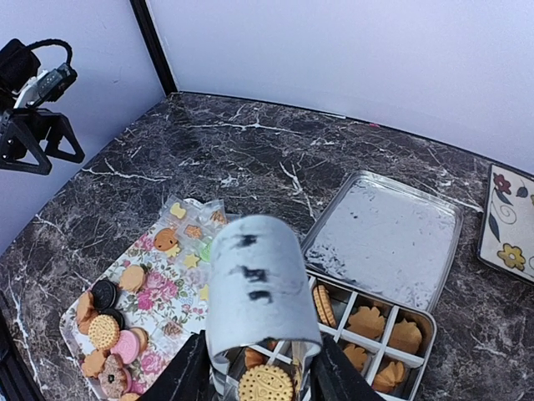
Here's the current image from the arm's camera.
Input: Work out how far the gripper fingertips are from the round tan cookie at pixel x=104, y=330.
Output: It's 30.5 centimetres.
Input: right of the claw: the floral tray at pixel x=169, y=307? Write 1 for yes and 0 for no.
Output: 0
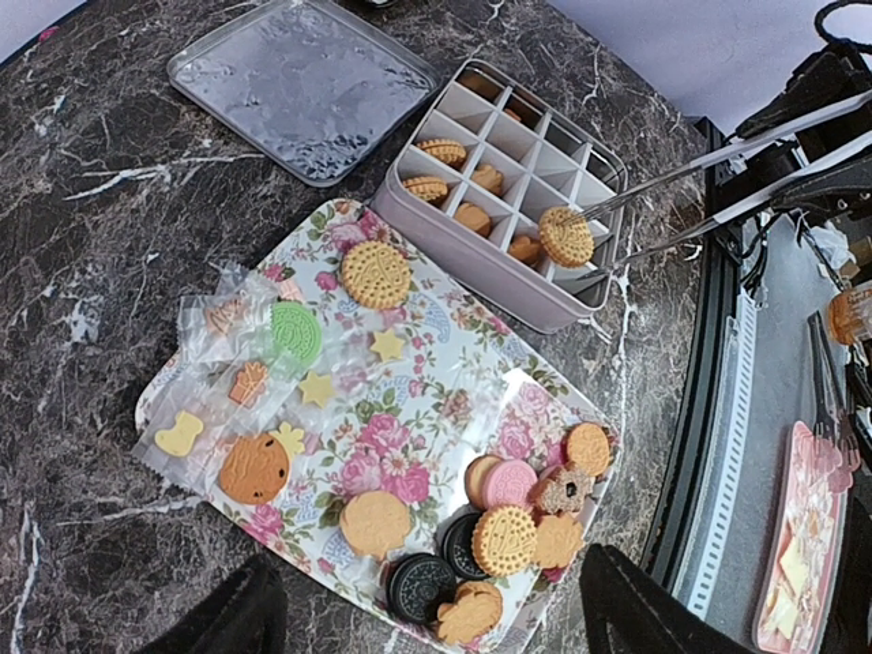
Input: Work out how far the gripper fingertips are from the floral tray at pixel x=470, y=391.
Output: It's 23.2 centimetres.
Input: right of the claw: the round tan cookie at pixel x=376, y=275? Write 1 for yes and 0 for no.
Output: 0
